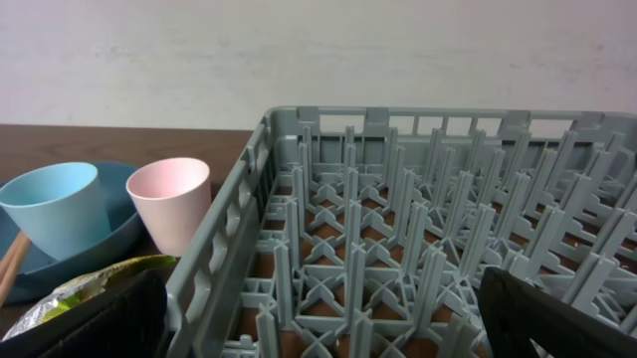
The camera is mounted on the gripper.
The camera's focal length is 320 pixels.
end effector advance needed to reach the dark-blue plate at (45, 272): 130 mm
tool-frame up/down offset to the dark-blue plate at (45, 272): 107 mm down
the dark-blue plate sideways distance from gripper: 220 mm left
